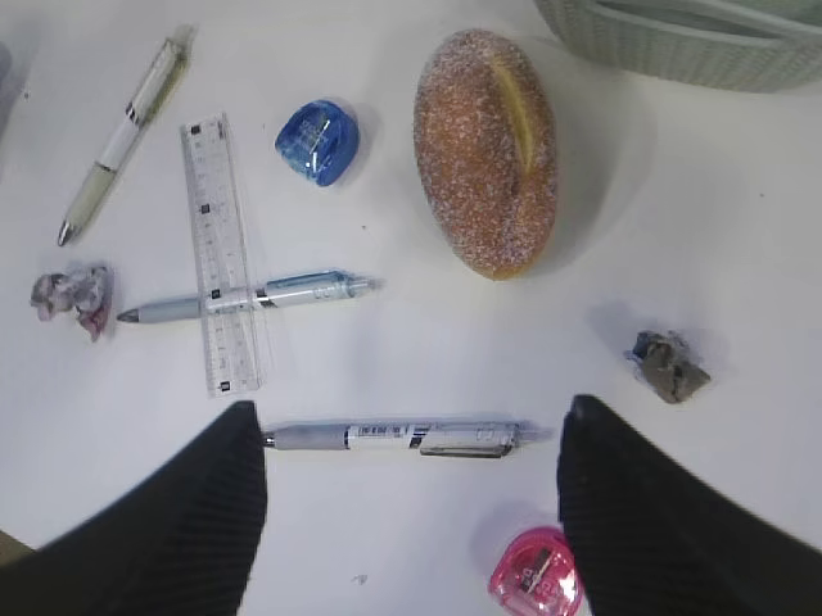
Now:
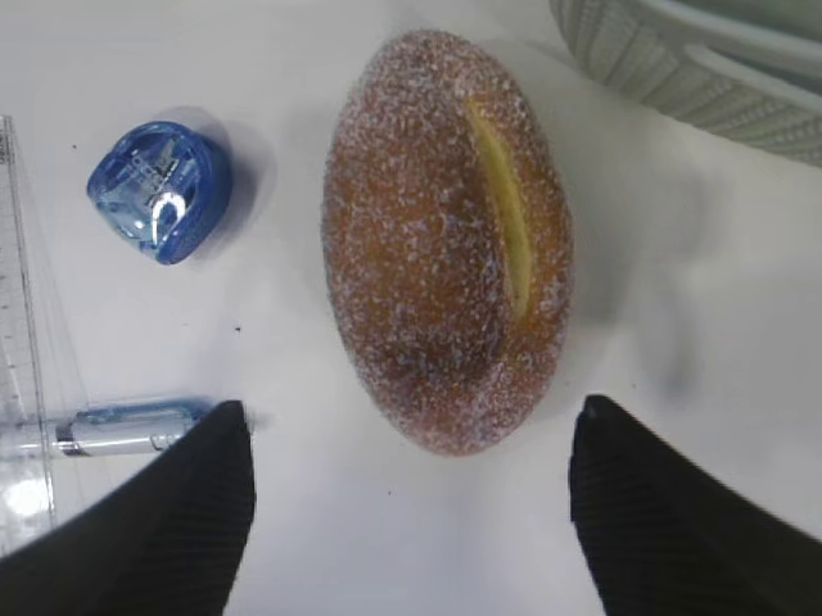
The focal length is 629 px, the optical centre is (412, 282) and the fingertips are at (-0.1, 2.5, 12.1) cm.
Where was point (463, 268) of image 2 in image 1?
[490, 139]
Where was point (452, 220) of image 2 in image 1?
[483, 114]
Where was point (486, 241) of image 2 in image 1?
[503, 127]
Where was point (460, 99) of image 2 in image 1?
[486, 58]
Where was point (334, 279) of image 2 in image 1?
[421, 157]
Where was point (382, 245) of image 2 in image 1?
[446, 131]
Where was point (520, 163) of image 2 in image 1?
[520, 84]
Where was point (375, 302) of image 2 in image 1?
[444, 162]
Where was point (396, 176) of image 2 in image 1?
[451, 95]
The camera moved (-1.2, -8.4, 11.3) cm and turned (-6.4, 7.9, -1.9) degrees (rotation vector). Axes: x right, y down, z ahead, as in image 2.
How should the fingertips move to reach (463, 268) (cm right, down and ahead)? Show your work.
Same point in image 1: (490, 139)
Lens distortion: small
Without the rotation = (490, 139) rotated by (6.4, -7.9, 1.9) degrees = (410, 66)
Shift in y = 66 − 268 = -202 px
Pixels from centre = 66 − 282 = -216 px
Depth = (focal length × move down − pixels from centre × move ahead) / shift = (629 × (-8.4) − (-216) × 11.3) / (-202) = (-5283.6 − (-2440.8)) / (-202) = -2842.8 / (-202) = 14.1 cm
Right of the camera = (x − centre x) × depth / focal length = (463 − 412) × 14.1 / 629 = 1.1 cm
Down from the camera = (y − centre y) × depth / focal length = (268 − 282) × 14.1 / 629 = -0.3 cm
Offset = (right, down, depth) − fingertips = (1.1, -0.3, 14.1) − (-0.1, 2.5, 12.1) = (1.2, -2.8, 2.0) cm
Between the fingers? no
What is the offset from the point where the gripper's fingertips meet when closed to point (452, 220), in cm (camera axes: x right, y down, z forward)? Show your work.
Same point in image 1: (483, 114)
Lens distortion: small
Without the rotation = (483, 114) rotated by (6.4, -7.9, 1.9) degrees = (404, 39)
Shift in y = 39 − 220 = -181 px
Pixels from centre = 39 − 282 = -243 px
Depth = (focal length × move down − pixels from centre × move ahead) / shift = (629 × (-8.4) − (-243) × 11.3) / (-181) = (-5283.6 − (-2745.9)) / (-181) = -2537.7 / (-181) = 14.0 cm
Right of the camera = (x − centre x) × depth / focal length = (452 − 412) × 14.0 / 629 = 0.9 cm
Down from the camera = (y − centre y) × depth / focal length = (220 − 282) × 14.0 / 629 = -1.4 cm
Offset = (right, down, depth) − fingertips = (0.9, -1.4, 14.0) − (-0.1, 2.5, 12.1) = (1.0, -3.9, 1.9) cm
Between the fingers? no
